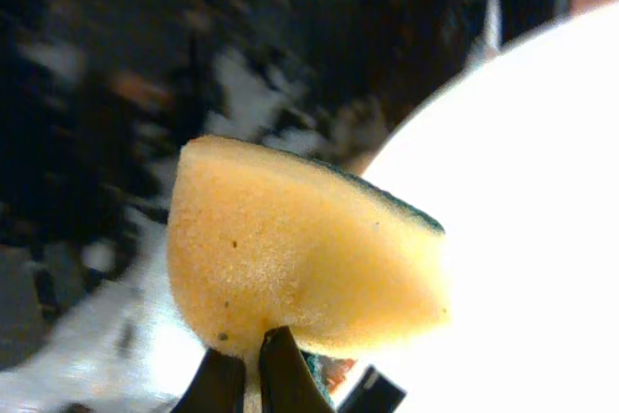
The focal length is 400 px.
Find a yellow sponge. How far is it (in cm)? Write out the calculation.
Location: (303, 252)
Edges: (167, 249), (440, 243)
Size in the image = sqrt((440 - 167)^2 + (249 - 243)^2) = 273 px
Real size: about 5.3 cm
Depth = focal length * real size / size in the image = 400 * 5.3 / 273 = 7.8 cm
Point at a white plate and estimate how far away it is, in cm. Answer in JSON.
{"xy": [519, 158], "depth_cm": 14.6}
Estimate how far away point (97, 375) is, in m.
0.122
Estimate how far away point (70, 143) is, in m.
0.090
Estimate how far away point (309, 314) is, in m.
0.074
